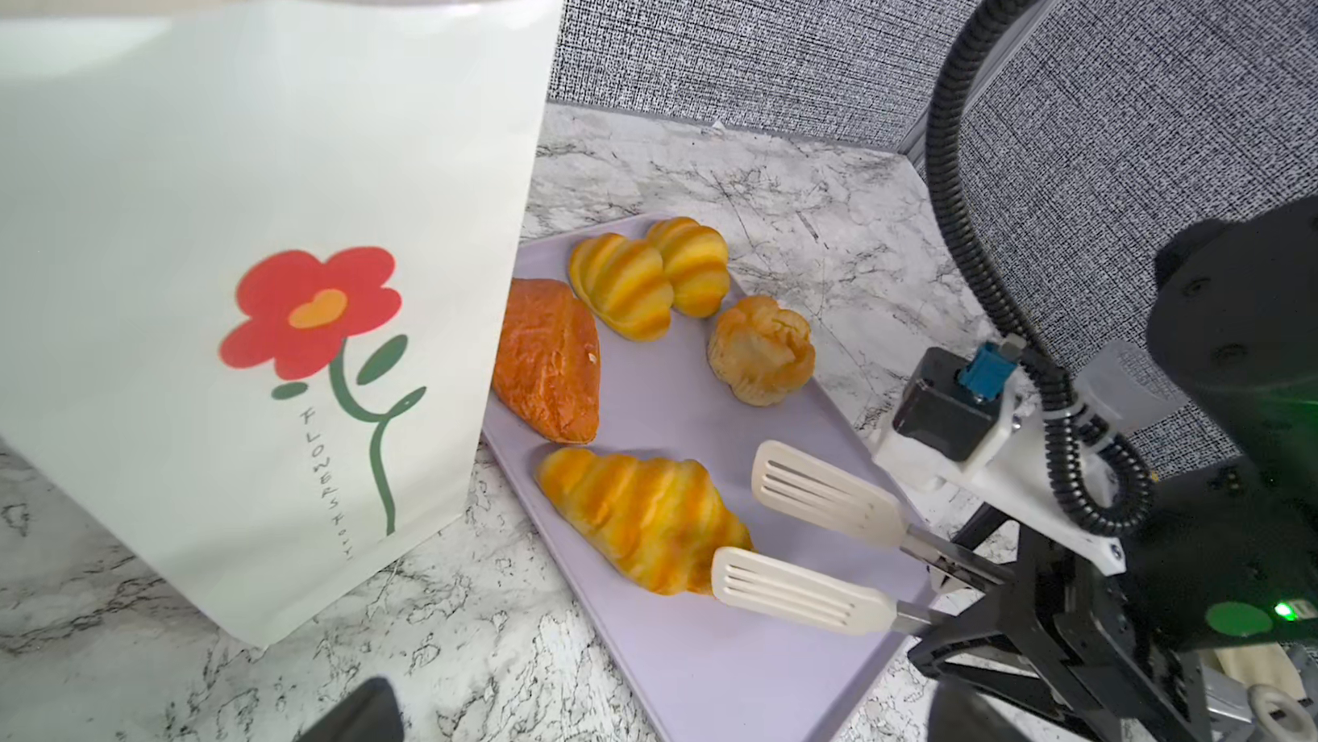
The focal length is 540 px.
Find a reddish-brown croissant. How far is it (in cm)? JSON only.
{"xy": [548, 360], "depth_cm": 33.9}
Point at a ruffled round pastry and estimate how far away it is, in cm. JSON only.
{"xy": [759, 348], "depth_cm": 40.4}
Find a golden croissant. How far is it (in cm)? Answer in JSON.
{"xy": [641, 514], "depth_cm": 30.0}
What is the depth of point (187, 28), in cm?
7.0
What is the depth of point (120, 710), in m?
0.225
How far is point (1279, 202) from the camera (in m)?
0.539
